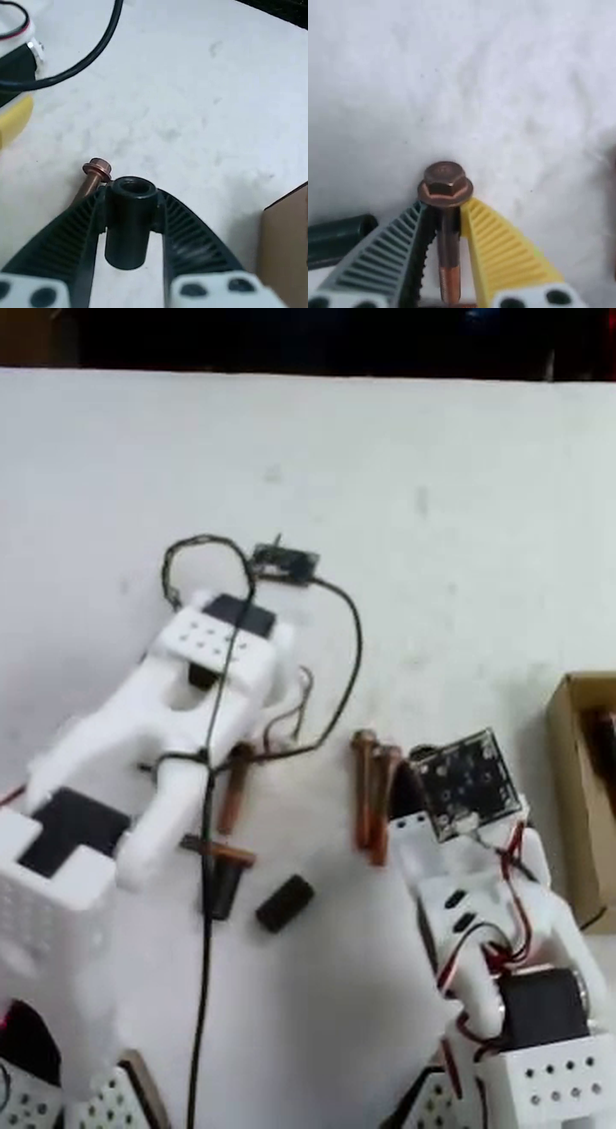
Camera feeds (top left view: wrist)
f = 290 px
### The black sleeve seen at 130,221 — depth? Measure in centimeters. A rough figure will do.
13 centimeters

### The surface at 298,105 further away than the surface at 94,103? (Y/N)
Y

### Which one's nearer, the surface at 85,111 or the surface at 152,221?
the surface at 152,221

